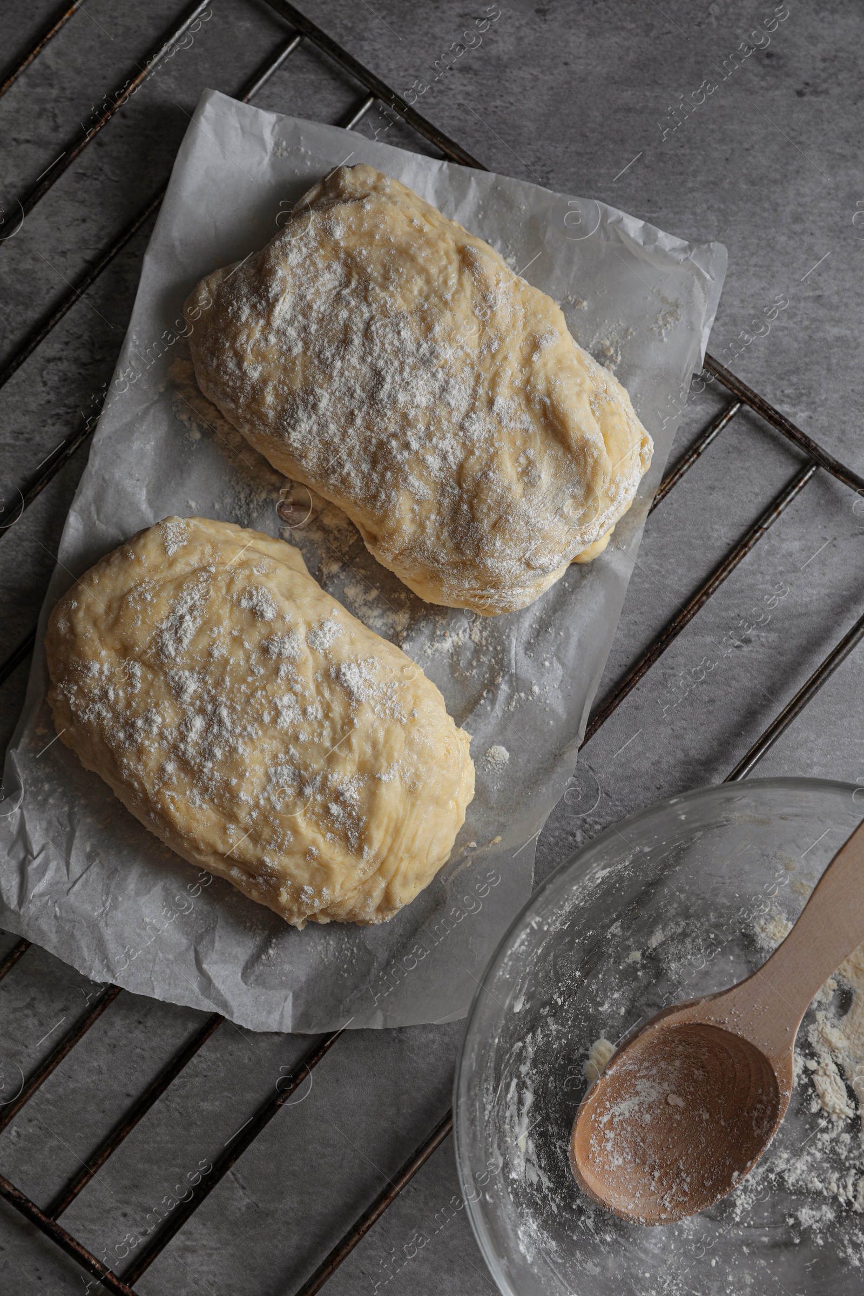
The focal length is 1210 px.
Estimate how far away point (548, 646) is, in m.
0.444
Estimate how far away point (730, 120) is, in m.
0.451
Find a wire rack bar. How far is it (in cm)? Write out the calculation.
Location: (701, 596)
Edge pixels: (582, 744), (815, 464)
Span in the image = sqrt((815 - 582)**2 + (744 - 464)**2) = 364 px
Physical span ~ 13.3 cm
Distance = focal length * physical span / span in the image = 1210 * 13.3 / 364 = 44.2 cm
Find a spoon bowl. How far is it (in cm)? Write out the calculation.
Location: (676, 1120)
Edge pixels: (588, 1195), (759, 1050)
Span in the image = sqrt((759 - 588)**2 + (1195 - 1050)**2) = 224 px
Physical span ~ 7.4 cm
Distance = focal length * physical span / span in the image = 1210 * 7.4 / 224 = 40.0 cm
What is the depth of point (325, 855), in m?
0.407
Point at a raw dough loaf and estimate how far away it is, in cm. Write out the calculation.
Location: (419, 392)
Edge pixels: (263, 251), (598, 551)
Span in the image = sqrt((598 - 263)**2 + (551 - 251)**2) = 450 px
Physical span ~ 15.2 cm
Distance = focal length * physical span / span in the image = 1210 * 15.2 / 450 = 40.9 cm
